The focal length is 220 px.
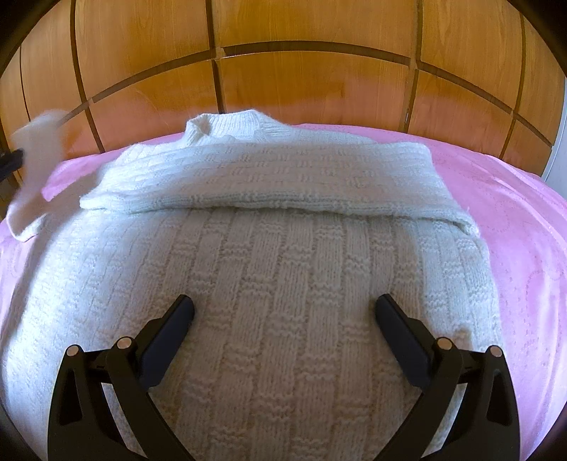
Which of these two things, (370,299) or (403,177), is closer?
(370,299)

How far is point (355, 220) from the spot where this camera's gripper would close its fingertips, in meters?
0.065

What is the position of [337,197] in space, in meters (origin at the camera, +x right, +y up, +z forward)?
(0.035, 0.025, 0.135)

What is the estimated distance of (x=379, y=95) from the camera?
32.5cm

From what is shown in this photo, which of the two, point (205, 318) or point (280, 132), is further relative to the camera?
point (280, 132)

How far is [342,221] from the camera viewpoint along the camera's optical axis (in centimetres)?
13.2

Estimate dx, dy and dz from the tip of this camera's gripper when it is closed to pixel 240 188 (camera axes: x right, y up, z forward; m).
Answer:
(-0.030, 0.069, 0.017)

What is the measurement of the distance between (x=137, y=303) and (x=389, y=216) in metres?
0.167

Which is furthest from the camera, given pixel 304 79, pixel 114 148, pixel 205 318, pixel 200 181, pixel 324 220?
pixel 114 148

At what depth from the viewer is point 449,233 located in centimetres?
12.2

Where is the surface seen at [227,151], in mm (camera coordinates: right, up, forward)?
(-54, 81, 194)

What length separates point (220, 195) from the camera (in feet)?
0.470

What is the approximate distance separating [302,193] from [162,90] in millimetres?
406

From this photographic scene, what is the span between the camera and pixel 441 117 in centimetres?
32.9

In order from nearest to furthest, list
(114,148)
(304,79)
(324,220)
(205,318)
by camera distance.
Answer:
(205,318), (324,220), (304,79), (114,148)

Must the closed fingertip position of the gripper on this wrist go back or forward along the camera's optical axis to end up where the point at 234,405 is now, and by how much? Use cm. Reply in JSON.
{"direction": "back", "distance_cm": 5.8}

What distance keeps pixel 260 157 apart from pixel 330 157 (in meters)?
0.060

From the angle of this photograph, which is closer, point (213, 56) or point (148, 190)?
point (148, 190)

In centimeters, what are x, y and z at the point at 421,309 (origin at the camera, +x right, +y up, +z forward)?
(7.4, -3.9, 9.3)

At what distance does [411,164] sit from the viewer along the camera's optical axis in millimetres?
166

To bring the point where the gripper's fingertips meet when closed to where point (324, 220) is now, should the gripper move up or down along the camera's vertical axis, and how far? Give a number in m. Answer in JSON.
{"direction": "up", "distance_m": 0.047}

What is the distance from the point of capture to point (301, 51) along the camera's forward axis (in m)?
0.277

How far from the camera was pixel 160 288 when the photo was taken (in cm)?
10.7

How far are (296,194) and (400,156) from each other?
0.121 metres

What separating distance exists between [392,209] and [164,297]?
0.148 metres

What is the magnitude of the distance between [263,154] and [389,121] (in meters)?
0.335

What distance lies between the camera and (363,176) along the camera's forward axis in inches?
6.04
